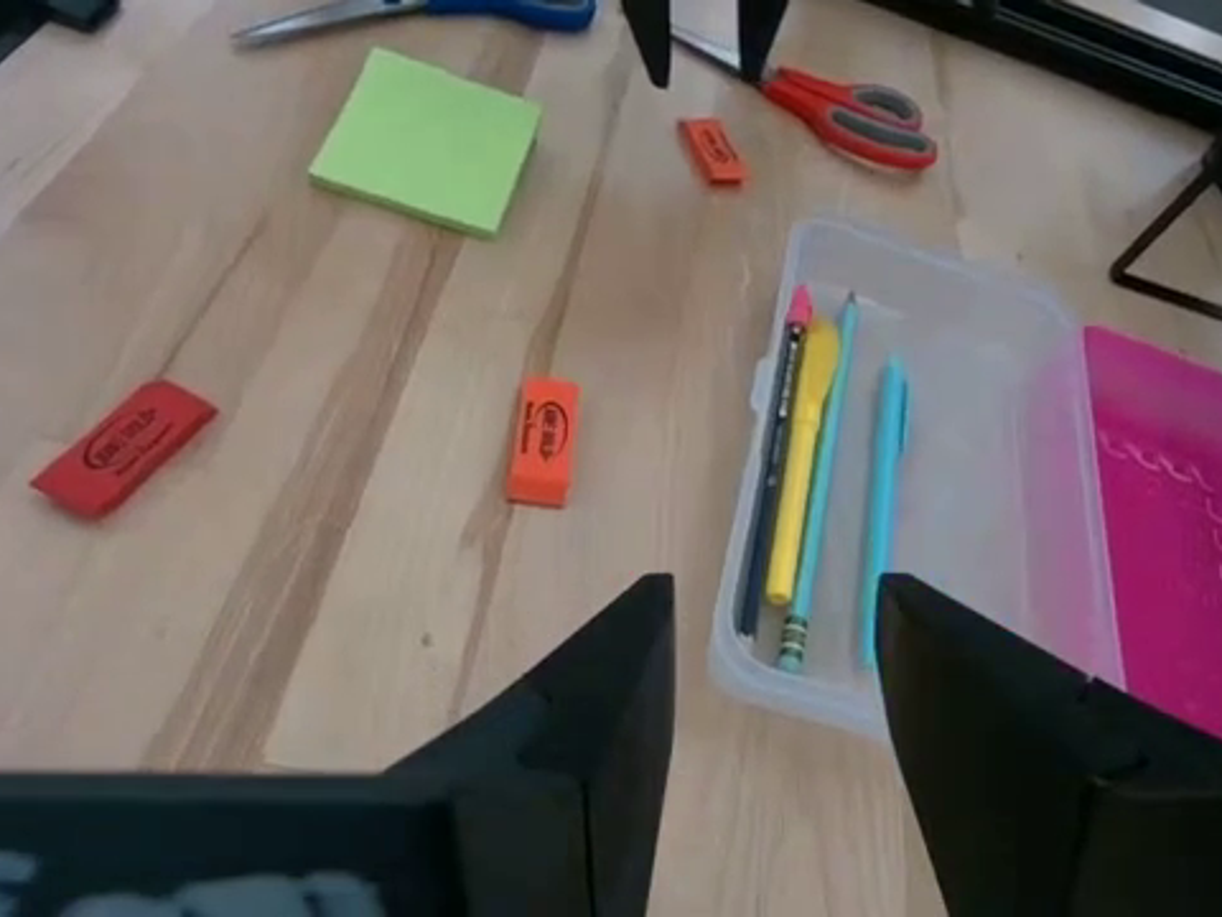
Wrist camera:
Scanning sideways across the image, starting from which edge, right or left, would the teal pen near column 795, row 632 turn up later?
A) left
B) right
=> A) left
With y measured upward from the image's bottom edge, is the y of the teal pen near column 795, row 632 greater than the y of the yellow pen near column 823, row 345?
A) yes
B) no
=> B) no
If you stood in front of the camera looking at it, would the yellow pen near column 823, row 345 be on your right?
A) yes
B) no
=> B) no
